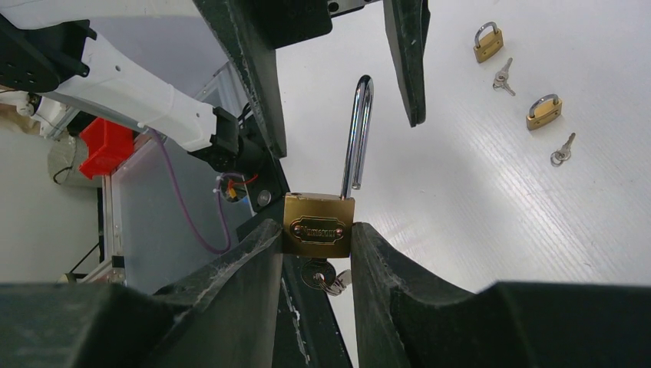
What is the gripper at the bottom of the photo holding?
A brass padlock with its shackle open
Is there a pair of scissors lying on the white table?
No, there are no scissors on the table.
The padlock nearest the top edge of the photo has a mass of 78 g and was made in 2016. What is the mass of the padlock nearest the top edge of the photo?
78 g
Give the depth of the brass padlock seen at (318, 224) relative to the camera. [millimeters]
Approx. 139 mm
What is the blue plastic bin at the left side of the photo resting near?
The bin is red, not blue.
